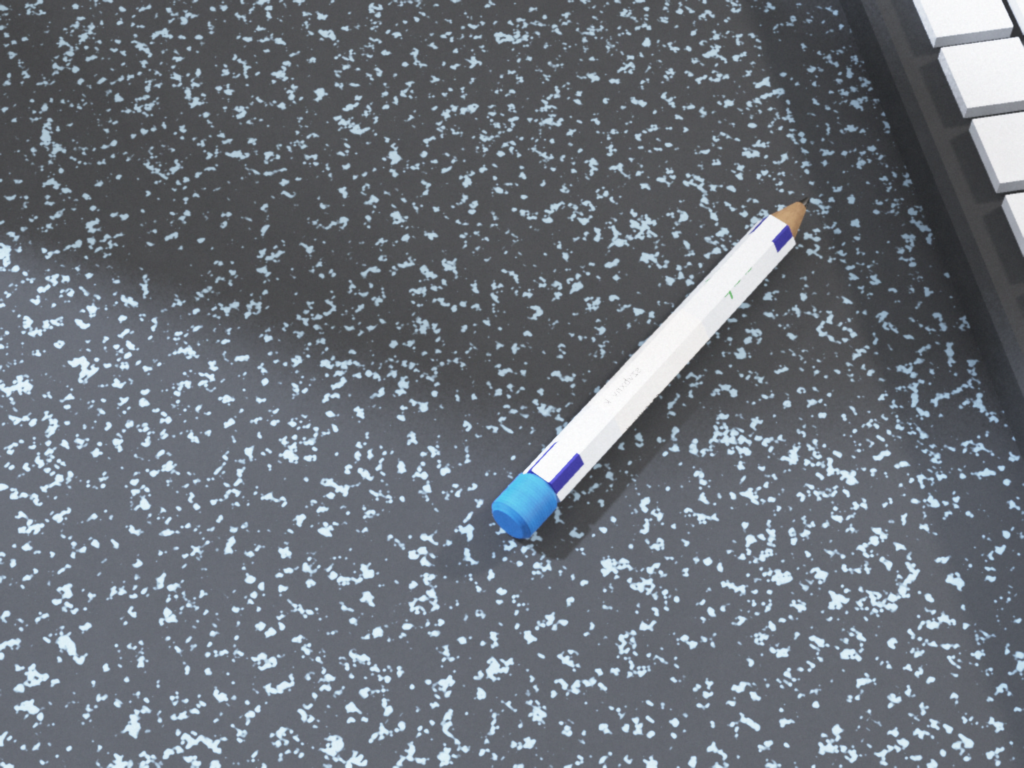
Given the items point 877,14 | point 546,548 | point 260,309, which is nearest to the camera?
point 546,548

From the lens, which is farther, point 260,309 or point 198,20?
point 198,20

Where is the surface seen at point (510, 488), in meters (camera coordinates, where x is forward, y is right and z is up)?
(0.306, 0.000, -0.018)

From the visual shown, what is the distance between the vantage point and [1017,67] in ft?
1.140

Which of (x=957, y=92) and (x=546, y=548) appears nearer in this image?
(x=546, y=548)

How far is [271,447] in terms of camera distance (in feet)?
1.046

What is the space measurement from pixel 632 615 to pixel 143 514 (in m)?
0.087

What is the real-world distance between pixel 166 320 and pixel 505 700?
0.327 feet

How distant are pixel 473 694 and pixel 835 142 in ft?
0.459

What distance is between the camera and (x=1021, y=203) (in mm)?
329

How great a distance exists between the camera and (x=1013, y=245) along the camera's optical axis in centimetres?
32.7

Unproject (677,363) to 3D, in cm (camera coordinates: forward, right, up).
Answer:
(32.2, 3.0, 0.4)

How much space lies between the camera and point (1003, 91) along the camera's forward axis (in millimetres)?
344

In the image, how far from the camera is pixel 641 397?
317 mm

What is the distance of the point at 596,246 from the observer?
0.344m

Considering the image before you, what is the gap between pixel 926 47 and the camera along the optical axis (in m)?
0.354

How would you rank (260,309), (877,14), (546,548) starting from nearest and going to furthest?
(546,548) < (260,309) < (877,14)

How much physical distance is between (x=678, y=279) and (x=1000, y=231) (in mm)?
60

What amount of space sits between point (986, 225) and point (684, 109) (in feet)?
0.224

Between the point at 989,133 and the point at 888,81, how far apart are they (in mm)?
27

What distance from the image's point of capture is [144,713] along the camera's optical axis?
11.46 inches

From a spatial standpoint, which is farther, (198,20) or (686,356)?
(198,20)

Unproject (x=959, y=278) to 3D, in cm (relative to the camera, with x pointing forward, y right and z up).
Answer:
(33.3, 8.4, 2.0)
